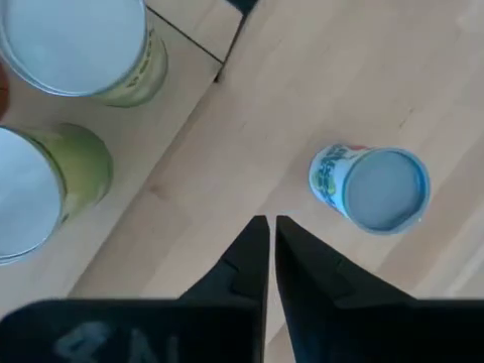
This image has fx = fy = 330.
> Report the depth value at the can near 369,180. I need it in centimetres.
23.7cm
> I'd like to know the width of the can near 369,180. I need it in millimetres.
61mm
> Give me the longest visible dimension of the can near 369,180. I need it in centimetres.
9.8cm
